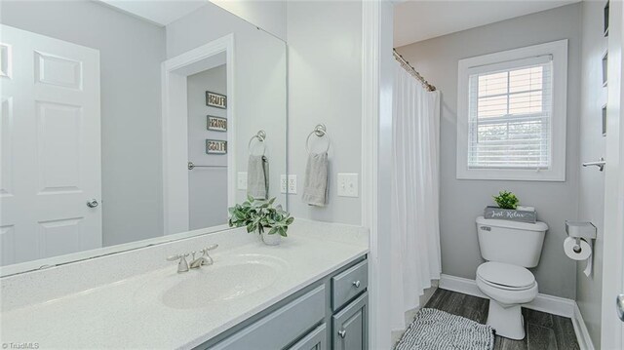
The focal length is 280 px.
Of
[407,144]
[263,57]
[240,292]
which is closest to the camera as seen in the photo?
[240,292]

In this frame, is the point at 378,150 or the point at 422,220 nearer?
the point at 378,150

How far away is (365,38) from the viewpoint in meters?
1.39

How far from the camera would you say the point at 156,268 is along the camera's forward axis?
109 centimetres

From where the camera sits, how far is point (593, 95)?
176 centimetres

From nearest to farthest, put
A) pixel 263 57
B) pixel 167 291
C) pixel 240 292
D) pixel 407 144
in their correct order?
pixel 167 291
pixel 240 292
pixel 263 57
pixel 407 144

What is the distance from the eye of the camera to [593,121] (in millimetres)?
1761

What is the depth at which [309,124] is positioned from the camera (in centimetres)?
160

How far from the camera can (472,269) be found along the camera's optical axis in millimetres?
2670

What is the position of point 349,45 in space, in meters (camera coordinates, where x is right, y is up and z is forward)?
(0.19, 0.66, 1.44)

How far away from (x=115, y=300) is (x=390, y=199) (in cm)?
124

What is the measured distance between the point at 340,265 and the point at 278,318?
379 millimetres

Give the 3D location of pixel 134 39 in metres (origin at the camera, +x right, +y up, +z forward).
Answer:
(-0.67, 0.51, 1.07)

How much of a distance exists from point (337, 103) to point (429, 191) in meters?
1.45

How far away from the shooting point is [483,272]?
7.00 feet

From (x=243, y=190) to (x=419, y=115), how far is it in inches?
62.4

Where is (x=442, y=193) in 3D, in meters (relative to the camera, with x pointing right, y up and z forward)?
(1.28, -0.18, 2.80)

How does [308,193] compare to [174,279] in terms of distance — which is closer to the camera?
[174,279]

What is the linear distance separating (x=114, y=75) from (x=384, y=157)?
1.19 m

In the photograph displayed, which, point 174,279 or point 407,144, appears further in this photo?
point 407,144

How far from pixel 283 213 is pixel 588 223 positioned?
5.91ft

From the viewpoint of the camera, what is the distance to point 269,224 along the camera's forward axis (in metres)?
1.41

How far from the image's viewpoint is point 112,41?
3.33ft
